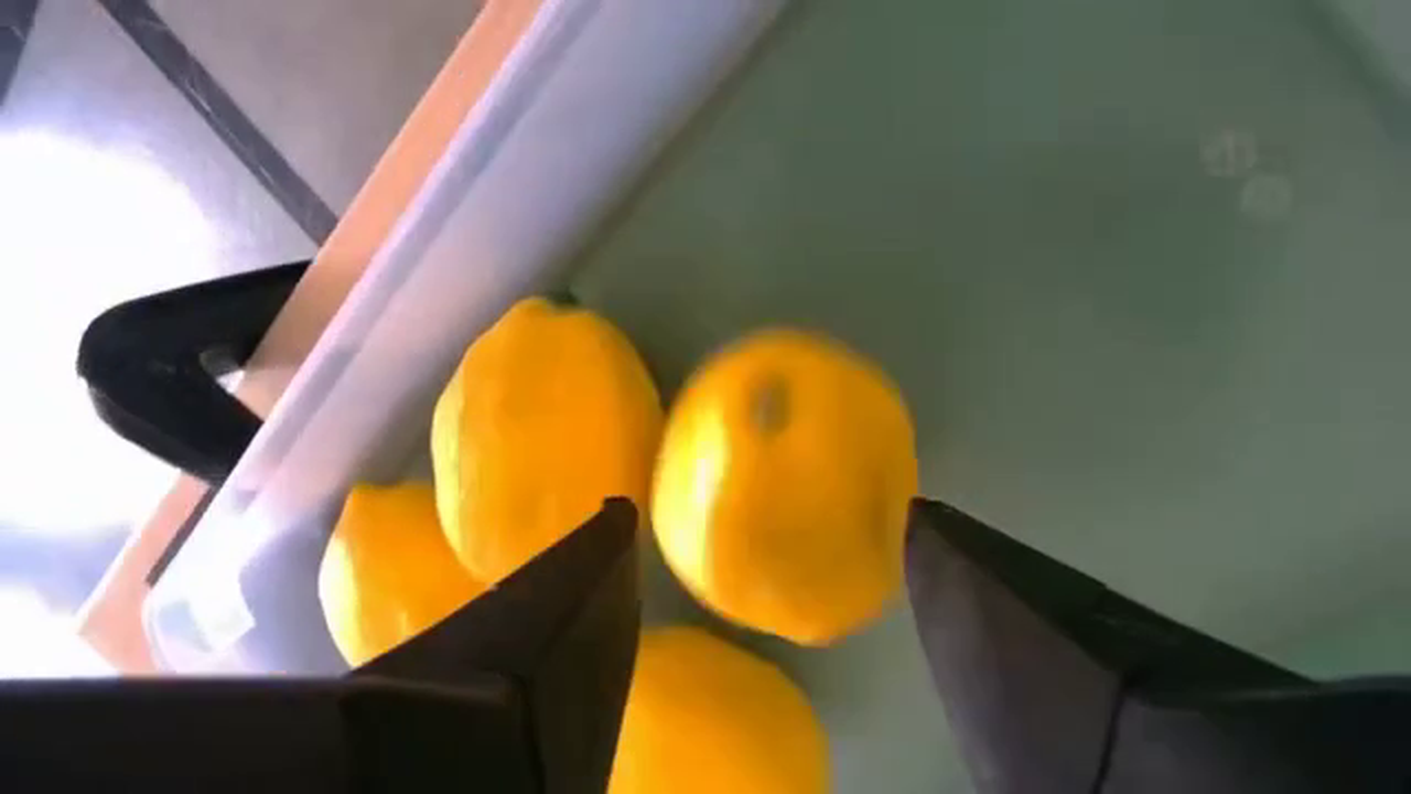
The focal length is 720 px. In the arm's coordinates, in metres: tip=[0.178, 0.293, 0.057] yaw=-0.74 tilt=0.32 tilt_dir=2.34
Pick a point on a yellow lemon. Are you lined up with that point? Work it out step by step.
Yellow lemon: pixel (785, 464)
Where the gripper would land: (798, 487)
Gap right in the image ≈ -0.003 m
Gap up in the image ≈ 0.003 m
Image right, in the arm's axes = (cos(yaw), sin(yaw)) = (cos(-0.74), sin(-0.74)) = (0.738, -0.674)
Image up, in the arm's axes = (-sin(yaw), cos(yaw)) = (0.674, 0.738)
Move = gap right × image right + gap up × image up = -0.003 × (0.738, -0.674) + 0.003 × (0.674, 0.738) = (0.000, 0.004) m
Target = tip + move = (0.178, 0.293) + (0.000, 0.004) = (0.178, 0.297) m
Distance to move = √(0.000² + 0.004²) = 0.004 m
Lined up (within 0.02 m)? 0.004 < 0.02, so yes
